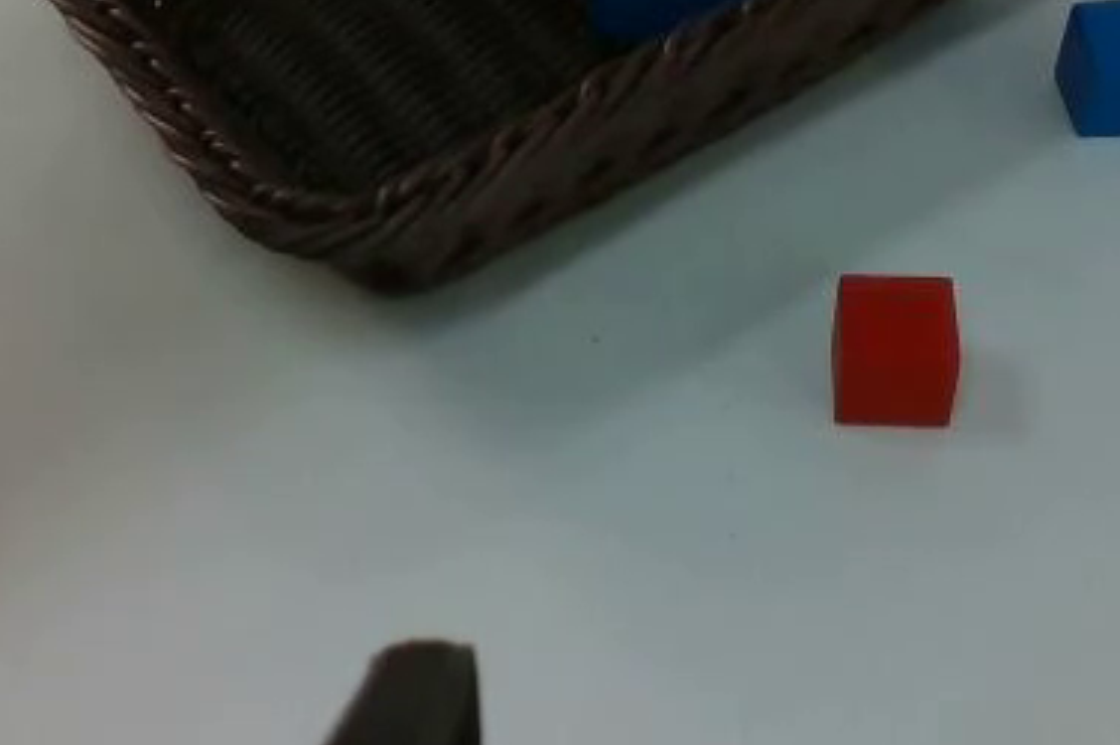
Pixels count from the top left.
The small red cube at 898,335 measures 3.0 cm across.
